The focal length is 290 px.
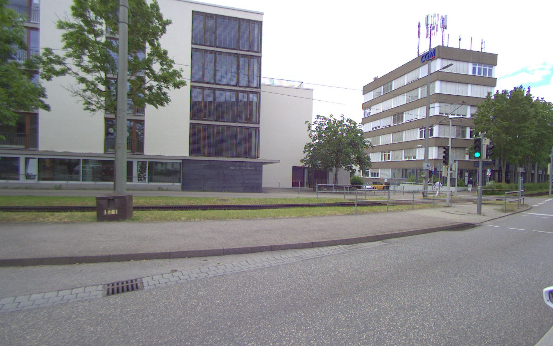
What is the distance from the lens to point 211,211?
979cm

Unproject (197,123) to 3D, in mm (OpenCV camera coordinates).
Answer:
(-5972, -3590, 21870)

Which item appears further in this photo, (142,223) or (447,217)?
(447,217)

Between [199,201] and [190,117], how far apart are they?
373 inches

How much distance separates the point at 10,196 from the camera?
12758 mm

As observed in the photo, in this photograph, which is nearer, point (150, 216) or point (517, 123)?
point (150, 216)

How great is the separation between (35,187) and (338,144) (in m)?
23.7

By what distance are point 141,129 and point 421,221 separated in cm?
1911

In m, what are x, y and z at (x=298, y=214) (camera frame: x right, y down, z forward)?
(0.75, 1.36, 9.86)

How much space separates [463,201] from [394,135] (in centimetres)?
3852

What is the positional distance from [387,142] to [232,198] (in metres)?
48.2

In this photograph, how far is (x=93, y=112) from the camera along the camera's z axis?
2015 cm

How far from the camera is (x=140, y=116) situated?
68.4ft

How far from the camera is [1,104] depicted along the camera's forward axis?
25.5ft

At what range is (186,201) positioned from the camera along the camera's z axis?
14234mm

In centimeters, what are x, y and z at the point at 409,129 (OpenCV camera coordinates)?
(2348, -733, 5084)

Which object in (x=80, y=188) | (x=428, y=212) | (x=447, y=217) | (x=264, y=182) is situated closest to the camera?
(x=447, y=217)

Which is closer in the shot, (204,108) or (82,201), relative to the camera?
(82,201)

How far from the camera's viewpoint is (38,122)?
19.3 metres

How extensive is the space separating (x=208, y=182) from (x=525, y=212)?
18.1 metres

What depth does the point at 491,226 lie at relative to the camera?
945 cm

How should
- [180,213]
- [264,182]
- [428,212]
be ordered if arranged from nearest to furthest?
[180,213], [428,212], [264,182]

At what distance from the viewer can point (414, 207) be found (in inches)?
541
